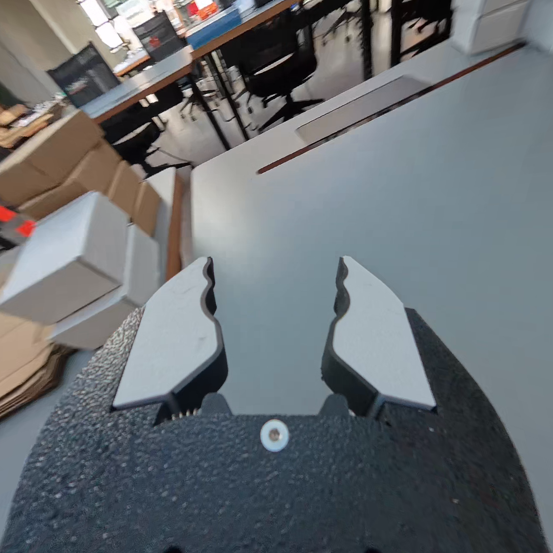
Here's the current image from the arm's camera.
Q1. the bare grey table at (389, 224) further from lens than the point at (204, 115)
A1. no

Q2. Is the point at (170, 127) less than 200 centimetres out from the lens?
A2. no

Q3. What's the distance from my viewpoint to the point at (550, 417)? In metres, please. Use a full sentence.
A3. In this image, the depth of the point at (550, 417) is roughly 0.155 metres.

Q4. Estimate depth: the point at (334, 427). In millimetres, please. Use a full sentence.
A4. Looking through the camera, the point at (334, 427) is about 50 millimetres away.

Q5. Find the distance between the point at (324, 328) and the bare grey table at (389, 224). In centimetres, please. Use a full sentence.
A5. The Euclidean distance from the point at (324, 328) to the bare grey table at (389, 224) measures 15.7 centimetres.

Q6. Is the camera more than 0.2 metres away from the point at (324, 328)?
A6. yes

